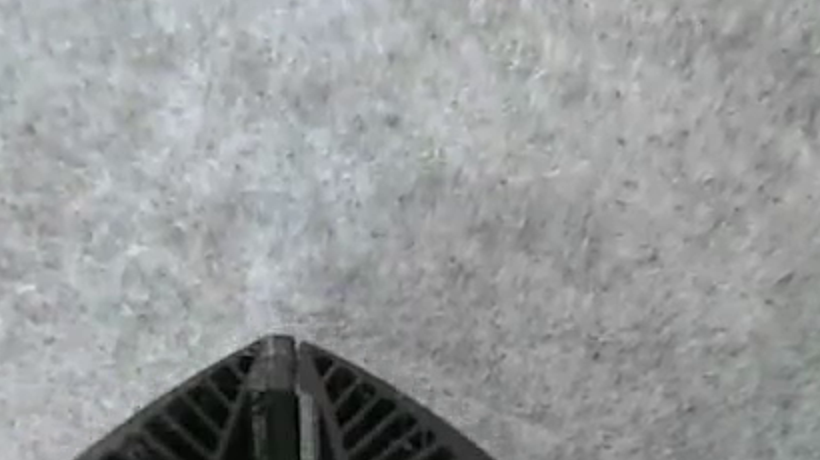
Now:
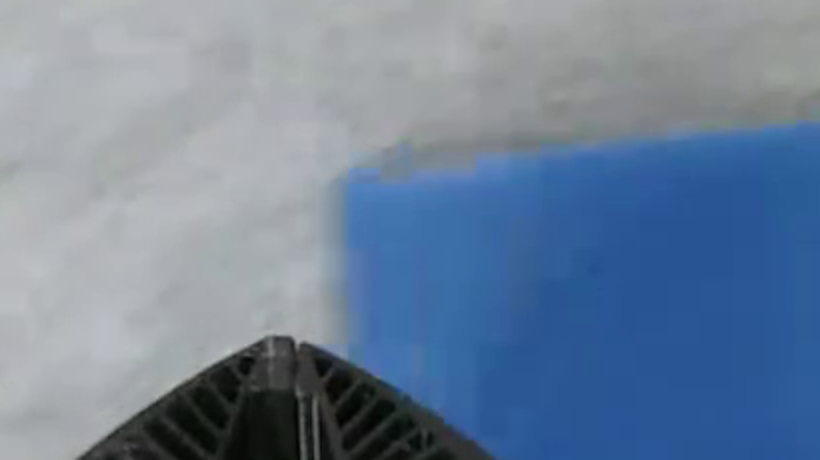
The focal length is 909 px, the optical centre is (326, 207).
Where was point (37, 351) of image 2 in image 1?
[631, 267]
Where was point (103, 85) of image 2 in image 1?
out of view
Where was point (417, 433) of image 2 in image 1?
on the gripper
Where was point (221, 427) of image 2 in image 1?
on the gripper
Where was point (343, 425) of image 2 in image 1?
on the gripper
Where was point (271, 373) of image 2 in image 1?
on the gripper
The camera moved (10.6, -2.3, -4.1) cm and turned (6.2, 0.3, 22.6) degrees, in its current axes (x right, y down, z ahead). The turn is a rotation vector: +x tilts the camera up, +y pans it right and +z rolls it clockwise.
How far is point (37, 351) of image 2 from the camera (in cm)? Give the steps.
Same point in image 1: (631, 267)
Lens distortion: small
Without the rotation = (631, 267) rotated by (-6.2, -0.3, -22.6) degrees = (646, 242)
Shift in x = 646 - 37 = 609 px
Pixels from centre = 646 - 326 = 320 px
Depth = (focal length × move right - pixels from centre × move ahead) / shift = (909 × 10.6 - 320 × (-4.1)) / 609 = (9635.4 - (-1312)) / 609 = 10947.4 / 609 = 18.0 cm
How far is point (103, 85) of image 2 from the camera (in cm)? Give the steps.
Same point in image 1: out of view, so can't triangulate
Depth ≈ 18.5 cm
